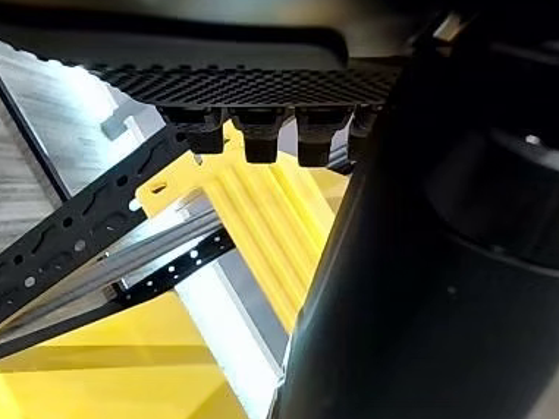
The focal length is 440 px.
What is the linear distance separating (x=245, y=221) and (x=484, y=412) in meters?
0.253

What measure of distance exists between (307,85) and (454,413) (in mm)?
53

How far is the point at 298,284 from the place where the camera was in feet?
0.988

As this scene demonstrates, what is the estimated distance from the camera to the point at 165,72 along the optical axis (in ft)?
0.208

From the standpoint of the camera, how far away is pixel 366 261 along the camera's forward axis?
6.3cm

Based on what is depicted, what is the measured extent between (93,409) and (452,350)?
54.1 cm

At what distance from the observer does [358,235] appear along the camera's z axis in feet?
0.211

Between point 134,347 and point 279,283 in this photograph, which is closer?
point 279,283

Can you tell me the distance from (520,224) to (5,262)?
16.25 inches

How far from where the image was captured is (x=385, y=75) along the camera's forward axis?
64 millimetres

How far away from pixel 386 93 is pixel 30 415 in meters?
0.505

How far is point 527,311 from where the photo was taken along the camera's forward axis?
0.184ft

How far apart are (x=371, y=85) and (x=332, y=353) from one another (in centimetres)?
4.2

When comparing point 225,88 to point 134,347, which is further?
point 134,347

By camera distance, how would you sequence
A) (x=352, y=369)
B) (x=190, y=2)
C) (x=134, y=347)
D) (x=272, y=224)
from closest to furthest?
(x=190, y=2) → (x=352, y=369) → (x=272, y=224) → (x=134, y=347)

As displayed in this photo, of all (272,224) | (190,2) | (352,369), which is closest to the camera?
(190,2)

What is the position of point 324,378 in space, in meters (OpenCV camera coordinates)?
(0.007, 0.027, 0.071)

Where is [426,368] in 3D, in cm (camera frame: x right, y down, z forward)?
(2.1, 2.2, 6.2)

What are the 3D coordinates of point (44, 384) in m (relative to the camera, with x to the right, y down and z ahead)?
(-0.247, 0.184, 0.482)

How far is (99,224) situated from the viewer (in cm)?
34.2

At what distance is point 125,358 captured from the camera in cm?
59.1

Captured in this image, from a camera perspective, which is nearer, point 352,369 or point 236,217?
point 352,369

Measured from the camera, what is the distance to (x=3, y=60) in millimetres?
1114
